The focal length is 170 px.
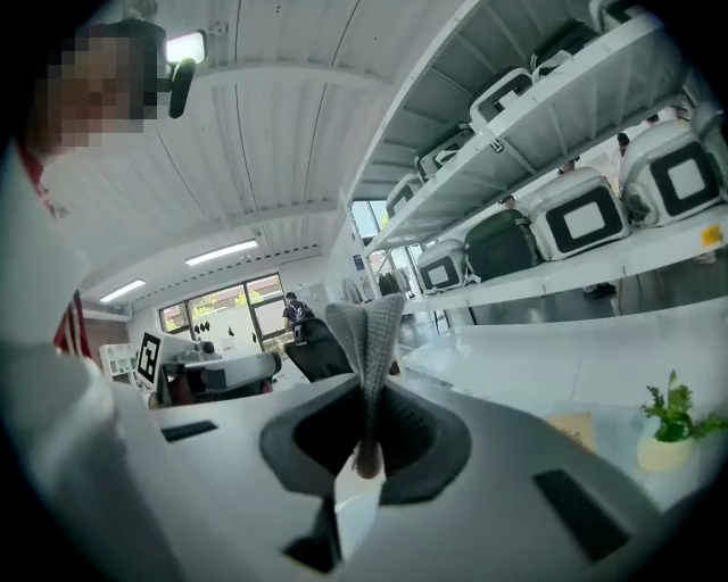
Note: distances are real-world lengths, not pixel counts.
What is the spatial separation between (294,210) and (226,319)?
3.106 meters

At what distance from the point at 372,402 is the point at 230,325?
4.730 metres

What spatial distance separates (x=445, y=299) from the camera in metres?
0.646

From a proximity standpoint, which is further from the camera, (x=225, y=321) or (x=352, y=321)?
(x=225, y=321)

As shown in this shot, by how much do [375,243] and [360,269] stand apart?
11.805 feet

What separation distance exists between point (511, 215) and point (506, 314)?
249.0cm

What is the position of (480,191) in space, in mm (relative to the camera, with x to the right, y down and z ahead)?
(561, -499, 720)

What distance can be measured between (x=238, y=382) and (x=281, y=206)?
9.520 feet

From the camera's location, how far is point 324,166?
1.936 metres

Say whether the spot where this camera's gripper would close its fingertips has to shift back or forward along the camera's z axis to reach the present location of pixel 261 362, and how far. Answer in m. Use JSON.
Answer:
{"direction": "forward", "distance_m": 0.041}

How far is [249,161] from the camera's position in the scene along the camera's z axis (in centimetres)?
138.5

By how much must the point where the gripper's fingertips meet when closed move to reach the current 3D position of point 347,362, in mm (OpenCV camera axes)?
(-164, 480, 1068)

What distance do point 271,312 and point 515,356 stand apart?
442.4cm

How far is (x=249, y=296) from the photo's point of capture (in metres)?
3.641

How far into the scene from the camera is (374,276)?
1.174m

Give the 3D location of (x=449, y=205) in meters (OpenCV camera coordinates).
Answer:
(0.420, -0.446, 0.813)

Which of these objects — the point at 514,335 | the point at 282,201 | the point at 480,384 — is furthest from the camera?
the point at 282,201

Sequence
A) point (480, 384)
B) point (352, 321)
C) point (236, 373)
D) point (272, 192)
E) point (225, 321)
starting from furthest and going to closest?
point (225, 321) → point (272, 192) → point (480, 384) → point (236, 373) → point (352, 321)

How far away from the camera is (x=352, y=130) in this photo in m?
1.502

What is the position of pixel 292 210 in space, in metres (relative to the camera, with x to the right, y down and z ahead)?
(-1.226, -1.222, 2.409)

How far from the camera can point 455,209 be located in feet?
2.930

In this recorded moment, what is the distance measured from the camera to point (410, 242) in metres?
1.286

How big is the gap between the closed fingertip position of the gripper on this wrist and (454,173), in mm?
607

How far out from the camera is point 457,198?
0.729 m

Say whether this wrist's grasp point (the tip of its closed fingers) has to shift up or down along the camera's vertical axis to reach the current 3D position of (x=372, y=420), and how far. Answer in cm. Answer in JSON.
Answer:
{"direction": "down", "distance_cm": 2.4}

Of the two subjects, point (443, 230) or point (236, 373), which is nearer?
point (236, 373)

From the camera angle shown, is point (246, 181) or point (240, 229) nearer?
point (246, 181)
